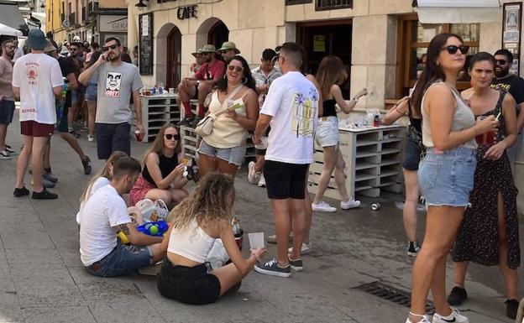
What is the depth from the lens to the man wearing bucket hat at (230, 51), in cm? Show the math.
Opposite edges: (221, 56), (237, 48)
Real span parallel to the image plane ≈ 26.7 cm
Apparent span = √((237 − 221)² + (56 − 48)²) = 18 px
Focal length ≈ 710 px
Distance from the camera = focal length × real span ÷ apparent span = 710 × 26.7 ÷ 18 = 1053.2 cm
